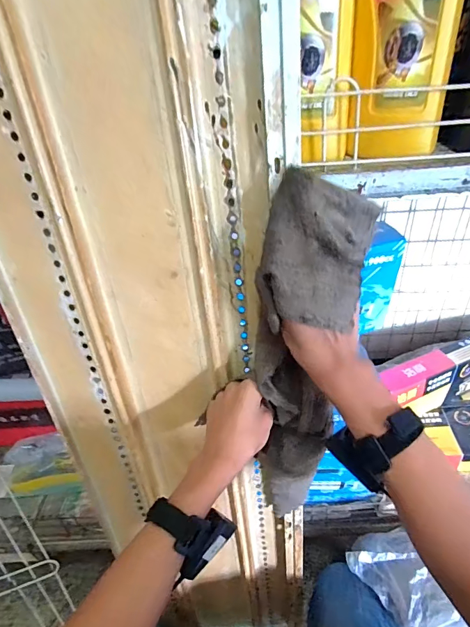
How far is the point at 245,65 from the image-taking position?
374 millimetres

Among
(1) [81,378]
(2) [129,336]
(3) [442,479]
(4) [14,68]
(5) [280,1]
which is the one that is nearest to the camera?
(3) [442,479]

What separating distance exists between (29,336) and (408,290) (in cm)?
79.4

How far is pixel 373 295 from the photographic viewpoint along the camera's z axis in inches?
32.04

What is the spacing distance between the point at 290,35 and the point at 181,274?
0.722ft

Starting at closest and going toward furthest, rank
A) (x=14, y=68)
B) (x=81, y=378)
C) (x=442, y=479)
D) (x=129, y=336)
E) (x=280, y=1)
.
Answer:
(x=442, y=479) → (x=280, y=1) → (x=14, y=68) → (x=129, y=336) → (x=81, y=378)

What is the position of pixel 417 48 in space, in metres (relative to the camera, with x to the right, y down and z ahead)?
(0.161, -0.222, 0.373)

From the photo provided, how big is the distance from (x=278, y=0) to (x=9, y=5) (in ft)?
0.67

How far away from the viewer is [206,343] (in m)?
0.46

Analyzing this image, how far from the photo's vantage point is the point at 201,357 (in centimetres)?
47.4

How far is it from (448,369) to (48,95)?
79.1 cm

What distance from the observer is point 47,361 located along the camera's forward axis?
496 millimetres

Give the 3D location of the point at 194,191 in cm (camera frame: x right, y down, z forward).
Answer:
(-3.5, -10.7, 39.7)

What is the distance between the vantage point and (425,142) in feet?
1.35

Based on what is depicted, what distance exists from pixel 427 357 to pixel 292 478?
48.2 cm

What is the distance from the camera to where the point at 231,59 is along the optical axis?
373 mm

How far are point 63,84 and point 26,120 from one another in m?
0.04

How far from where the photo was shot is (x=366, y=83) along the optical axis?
404 millimetres

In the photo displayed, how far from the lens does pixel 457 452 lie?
758 mm

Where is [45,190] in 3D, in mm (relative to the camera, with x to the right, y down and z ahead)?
(-174, -106, 414)

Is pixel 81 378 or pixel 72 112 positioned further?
pixel 81 378

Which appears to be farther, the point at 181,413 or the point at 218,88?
the point at 181,413

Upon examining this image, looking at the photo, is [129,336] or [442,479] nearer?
[442,479]
